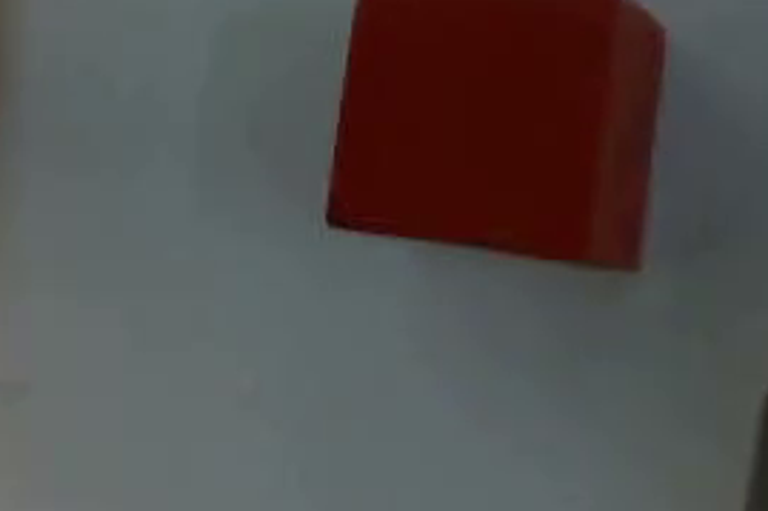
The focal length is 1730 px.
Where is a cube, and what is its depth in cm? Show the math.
Pixel: (498, 115)
Endpoints: (344, 92), (655, 134)
Size in the image = sqrt((655 - 344)**2 + (134 - 92)**2) = 314 px
True size ~ 6.3 cm
Depth = focal length * true size / size in the image = 1730 * 6.3 / 314 = 34.7 cm
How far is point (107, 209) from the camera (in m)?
0.404
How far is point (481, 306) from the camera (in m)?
0.363
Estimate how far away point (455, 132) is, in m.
0.324
